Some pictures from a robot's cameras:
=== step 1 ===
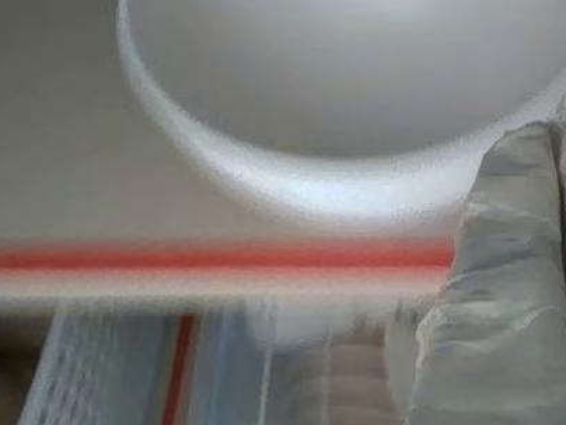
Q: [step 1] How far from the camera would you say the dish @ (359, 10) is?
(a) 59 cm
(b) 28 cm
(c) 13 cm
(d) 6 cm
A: b
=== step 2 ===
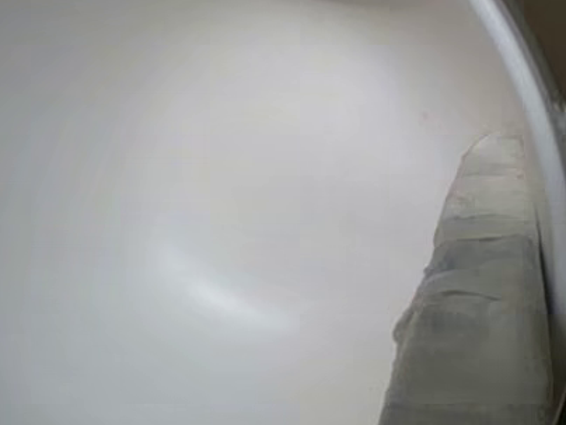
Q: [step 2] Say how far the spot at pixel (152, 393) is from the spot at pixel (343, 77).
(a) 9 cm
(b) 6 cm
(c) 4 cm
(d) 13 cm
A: b
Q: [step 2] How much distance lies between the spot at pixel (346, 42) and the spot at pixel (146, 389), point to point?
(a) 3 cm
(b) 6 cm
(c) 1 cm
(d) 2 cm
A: b
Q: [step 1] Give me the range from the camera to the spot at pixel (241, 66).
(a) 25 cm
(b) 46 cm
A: a
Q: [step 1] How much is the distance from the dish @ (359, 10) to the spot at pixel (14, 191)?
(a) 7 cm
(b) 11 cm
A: b
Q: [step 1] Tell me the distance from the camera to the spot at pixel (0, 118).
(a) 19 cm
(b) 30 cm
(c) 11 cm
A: b
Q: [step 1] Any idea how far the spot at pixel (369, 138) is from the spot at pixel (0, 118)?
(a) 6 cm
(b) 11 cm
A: b
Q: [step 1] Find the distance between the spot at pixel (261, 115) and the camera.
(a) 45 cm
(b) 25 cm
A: b
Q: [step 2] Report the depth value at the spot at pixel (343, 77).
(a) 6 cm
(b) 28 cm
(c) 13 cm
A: c
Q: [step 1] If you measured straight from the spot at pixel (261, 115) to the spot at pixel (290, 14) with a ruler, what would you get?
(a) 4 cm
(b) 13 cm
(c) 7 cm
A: a
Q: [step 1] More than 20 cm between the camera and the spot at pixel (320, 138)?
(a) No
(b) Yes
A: b
